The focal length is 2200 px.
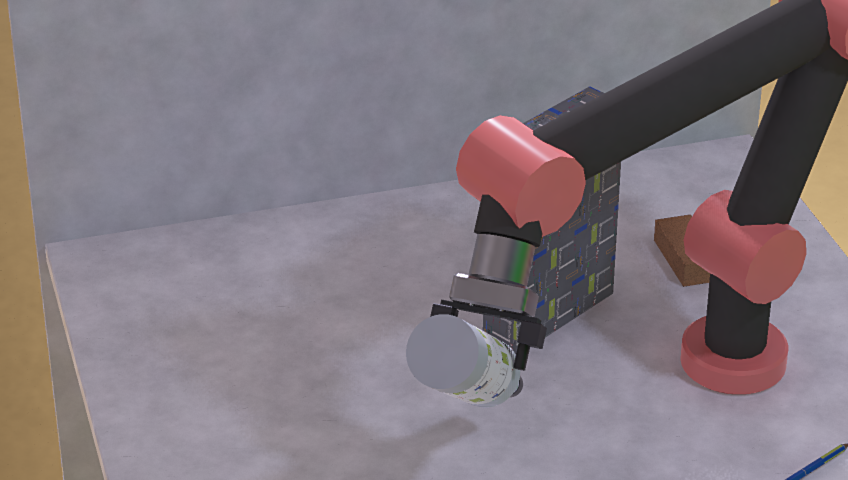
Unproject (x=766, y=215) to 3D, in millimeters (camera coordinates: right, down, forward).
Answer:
(390, -28, 2508)

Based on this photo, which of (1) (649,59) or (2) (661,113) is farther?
(1) (649,59)

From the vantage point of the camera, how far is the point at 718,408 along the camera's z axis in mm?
2585

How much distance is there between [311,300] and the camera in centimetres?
276.4

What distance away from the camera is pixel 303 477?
97.63 inches

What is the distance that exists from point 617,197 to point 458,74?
13.04 inches

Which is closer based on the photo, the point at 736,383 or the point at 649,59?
the point at 736,383

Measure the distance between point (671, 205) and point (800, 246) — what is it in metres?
0.427

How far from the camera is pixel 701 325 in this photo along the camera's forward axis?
104.80 inches

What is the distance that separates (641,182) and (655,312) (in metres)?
0.301

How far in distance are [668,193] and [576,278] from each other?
1.074 feet

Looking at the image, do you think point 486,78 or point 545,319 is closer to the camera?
point 545,319

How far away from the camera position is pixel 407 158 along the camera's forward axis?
295.6 cm

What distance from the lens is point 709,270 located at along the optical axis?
8.408ft

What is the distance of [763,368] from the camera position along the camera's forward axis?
2.592 m

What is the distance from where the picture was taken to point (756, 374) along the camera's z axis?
2588 millimetres

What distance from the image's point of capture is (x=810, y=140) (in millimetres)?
2481

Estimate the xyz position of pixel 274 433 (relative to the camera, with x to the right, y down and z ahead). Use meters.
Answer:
(-0.173, 0.223, 2.545)

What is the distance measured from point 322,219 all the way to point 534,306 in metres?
0.607

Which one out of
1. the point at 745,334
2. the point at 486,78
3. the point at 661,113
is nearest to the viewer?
the point at 661,113

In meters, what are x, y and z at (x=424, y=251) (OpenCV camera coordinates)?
(0.001, 0.015, 2.855)

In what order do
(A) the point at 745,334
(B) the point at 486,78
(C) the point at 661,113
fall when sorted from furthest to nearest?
(B) the point at 486,78
(A) the point at 745,334
(C) the point at 661,113

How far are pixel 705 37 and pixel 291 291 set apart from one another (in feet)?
2.222
